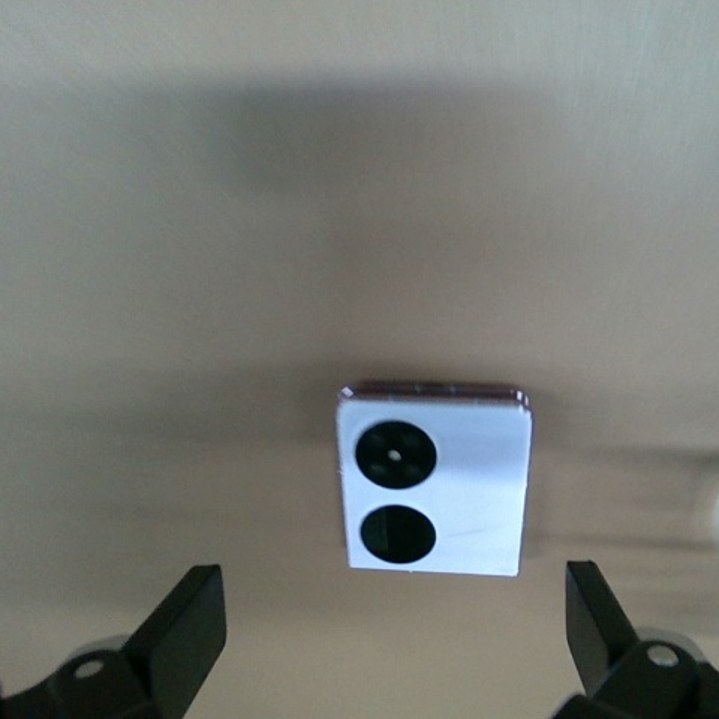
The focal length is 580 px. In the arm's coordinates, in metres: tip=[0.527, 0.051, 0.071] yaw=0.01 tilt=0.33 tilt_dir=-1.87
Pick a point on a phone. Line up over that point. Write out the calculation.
Phone: at (433, 480)
Where the gripper would land: (421, 443)
Gap right in the picture ≈ 0.005 m
Gap up in the picture ≈ -0.017 m
Picture right, in the arm's axes = (cos(yaw), sin(yaw)) = (cos(0.01), sin(0.01)) = (1.000, 0.010)
Picture up, in the arm's axes = (-sin(yaw), cos(yaw)) = (-0.010, 1.000)
Move = gap right · picture right + gap up · picture up = 0.005 · (1.000, 0.010) + (-0.017) · (-0.010, 1.000) = (0.005, -0.017) m
Goal = tip + move = (0.527, 0.051) + (0.005, -0.017) = (0.532, 0.034) m
Length of the move = √(0.005² + (-0.017)²) = 0.018 m
Lined up to begin with (within 0.02 m)? 0.018 < 0.02, so yes
